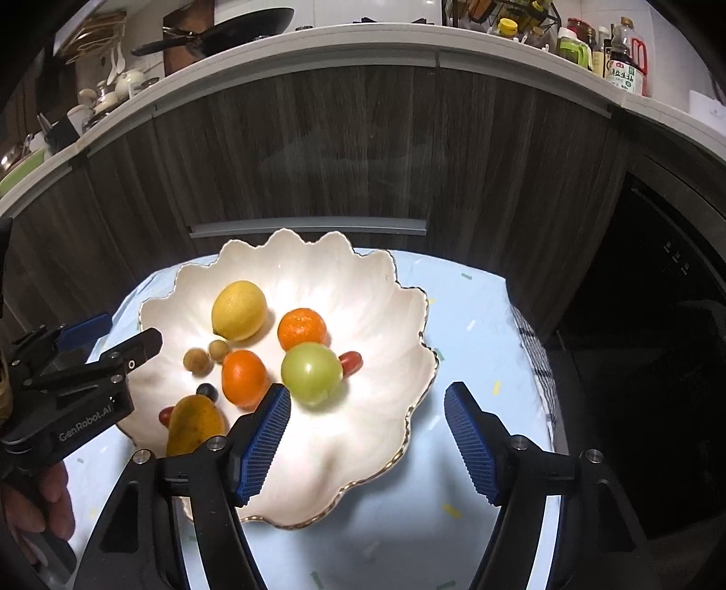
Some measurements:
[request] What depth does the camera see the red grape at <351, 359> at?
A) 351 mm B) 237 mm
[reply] B
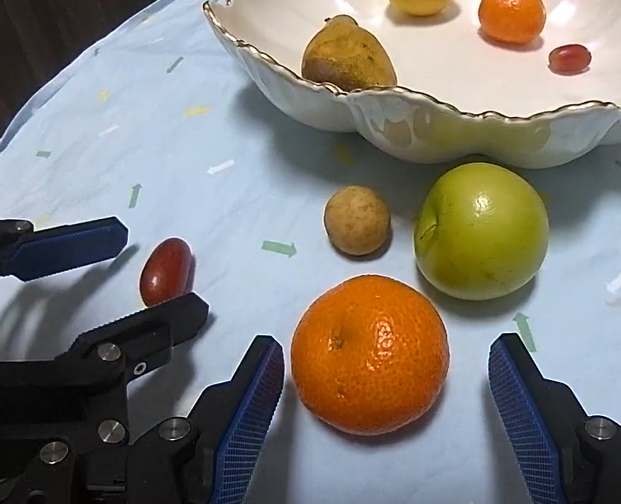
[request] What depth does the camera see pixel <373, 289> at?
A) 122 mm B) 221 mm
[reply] A
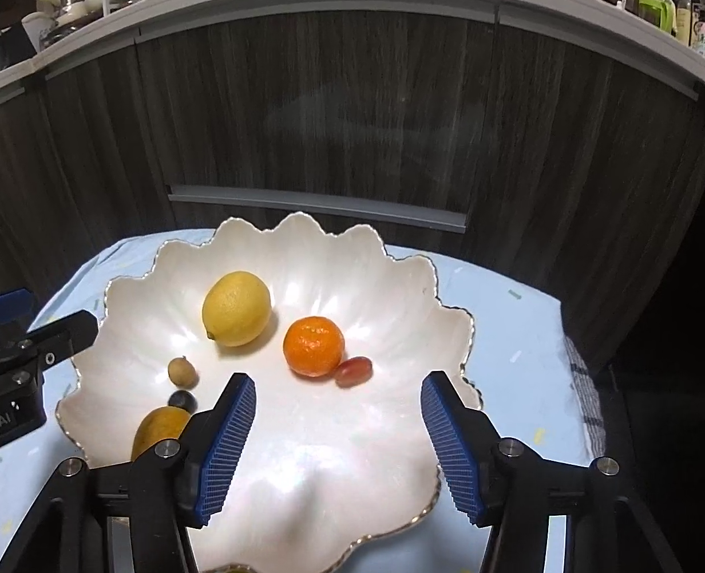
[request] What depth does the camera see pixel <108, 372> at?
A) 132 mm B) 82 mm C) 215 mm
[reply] C
